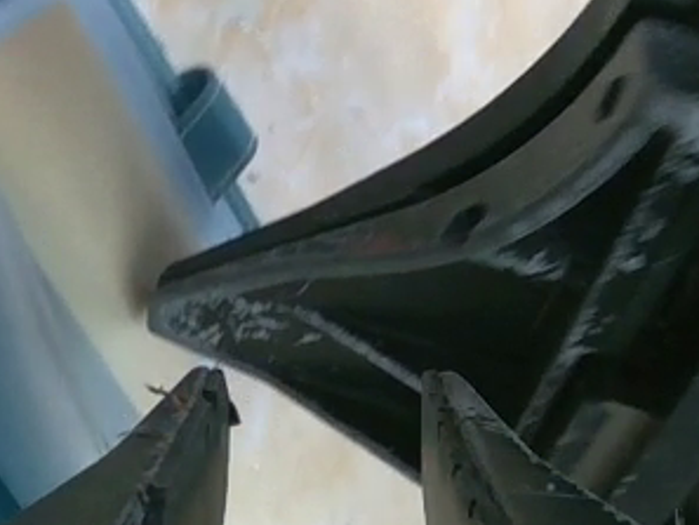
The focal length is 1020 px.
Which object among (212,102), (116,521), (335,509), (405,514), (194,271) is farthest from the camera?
(405,514)

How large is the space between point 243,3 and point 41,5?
0.228ft

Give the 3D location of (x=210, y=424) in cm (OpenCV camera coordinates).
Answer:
(-1.7, 2.0, 12.3)

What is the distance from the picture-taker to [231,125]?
0.787ft

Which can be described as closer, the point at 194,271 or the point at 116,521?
the point at 116,521

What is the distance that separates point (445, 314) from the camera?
189 mm

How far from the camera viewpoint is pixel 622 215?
0.501 feet

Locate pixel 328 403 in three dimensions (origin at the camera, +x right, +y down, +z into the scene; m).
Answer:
(-0.005, 0.029, 0.211)

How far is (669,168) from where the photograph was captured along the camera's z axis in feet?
0.471

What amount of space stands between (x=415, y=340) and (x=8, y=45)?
0.098 m

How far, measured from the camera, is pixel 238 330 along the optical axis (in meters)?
0.207

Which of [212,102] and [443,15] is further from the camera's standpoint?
[443,15]

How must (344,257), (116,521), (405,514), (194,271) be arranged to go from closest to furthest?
(116,521) < (344,257) < (194,271) < (405,514)

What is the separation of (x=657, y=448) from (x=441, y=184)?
0.059 meters

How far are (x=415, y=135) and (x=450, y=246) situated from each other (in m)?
0.157

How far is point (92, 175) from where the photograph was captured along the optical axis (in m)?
0.208

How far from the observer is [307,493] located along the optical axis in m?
0.280

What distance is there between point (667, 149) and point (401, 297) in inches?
2.47

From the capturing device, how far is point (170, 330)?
213mm

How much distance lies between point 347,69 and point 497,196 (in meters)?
0.138

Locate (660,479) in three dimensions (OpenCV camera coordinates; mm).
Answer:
(51, 36, 169)

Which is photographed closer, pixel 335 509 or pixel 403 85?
pixel 335 509

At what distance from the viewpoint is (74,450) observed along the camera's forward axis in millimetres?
201
